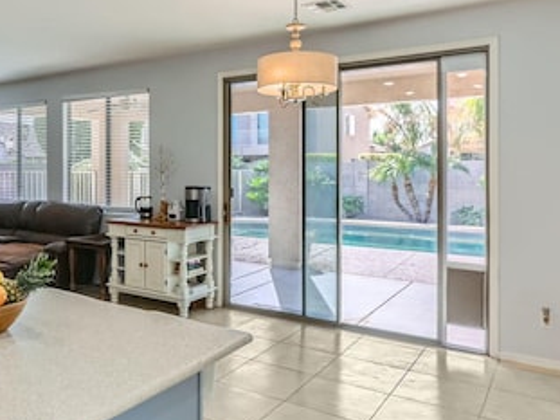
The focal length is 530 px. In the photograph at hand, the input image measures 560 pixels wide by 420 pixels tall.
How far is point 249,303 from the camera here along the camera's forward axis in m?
5.43

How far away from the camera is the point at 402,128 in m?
5.61

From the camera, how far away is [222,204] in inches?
210

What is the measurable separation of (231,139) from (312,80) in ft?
8.16

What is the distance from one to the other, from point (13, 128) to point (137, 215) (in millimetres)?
2635

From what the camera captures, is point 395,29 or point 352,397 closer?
point 352,397

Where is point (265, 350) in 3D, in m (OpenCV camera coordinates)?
(-0.14, 1.07, 4.24)

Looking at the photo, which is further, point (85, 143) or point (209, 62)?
point (85, 143)

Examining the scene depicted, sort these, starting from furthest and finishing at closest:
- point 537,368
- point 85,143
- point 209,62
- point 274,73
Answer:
point 85,143 → point 209,62 → point 537,368 → point 274,73

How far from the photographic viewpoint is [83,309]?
2071 millimetres

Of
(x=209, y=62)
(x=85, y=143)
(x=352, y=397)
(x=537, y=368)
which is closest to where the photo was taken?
(x=352, y=397)

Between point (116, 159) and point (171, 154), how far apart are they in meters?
0.93

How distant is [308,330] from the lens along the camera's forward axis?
4813 millimetres

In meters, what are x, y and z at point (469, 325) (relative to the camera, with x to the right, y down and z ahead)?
(1.43, 0.88, 4.66)

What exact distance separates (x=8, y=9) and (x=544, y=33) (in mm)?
3789

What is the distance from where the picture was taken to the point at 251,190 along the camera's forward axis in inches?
214

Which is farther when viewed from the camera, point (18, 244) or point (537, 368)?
point (18, 244)

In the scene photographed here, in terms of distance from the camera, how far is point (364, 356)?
4.27m

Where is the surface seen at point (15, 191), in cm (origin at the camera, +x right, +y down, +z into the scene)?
(-372, -24, 692)

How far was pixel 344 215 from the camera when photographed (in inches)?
199

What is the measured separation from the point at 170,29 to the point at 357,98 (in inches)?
88.4

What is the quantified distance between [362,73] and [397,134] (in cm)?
104

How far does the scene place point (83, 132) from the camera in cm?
623
